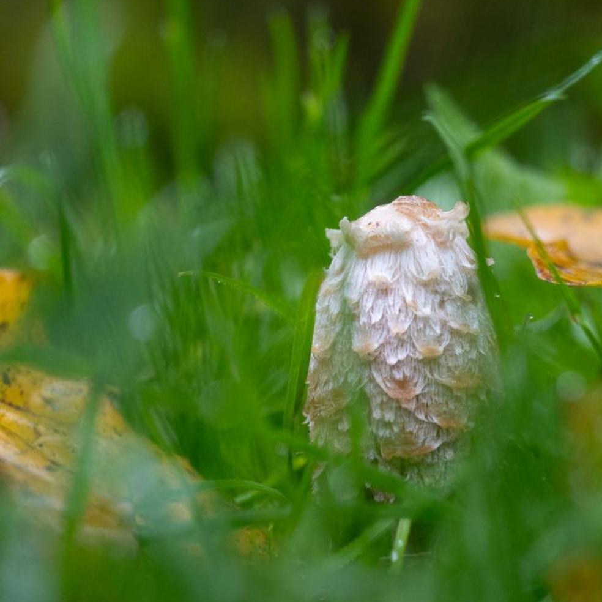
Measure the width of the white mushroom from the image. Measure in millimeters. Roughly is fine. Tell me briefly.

Roughly 36 mm.

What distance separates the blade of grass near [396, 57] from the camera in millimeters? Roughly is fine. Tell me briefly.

About 441 mm.

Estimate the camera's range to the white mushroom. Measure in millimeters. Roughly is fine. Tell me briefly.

Roughly 333 mm.

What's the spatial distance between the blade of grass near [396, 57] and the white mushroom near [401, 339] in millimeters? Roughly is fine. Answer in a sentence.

My estimate is 135 mm.

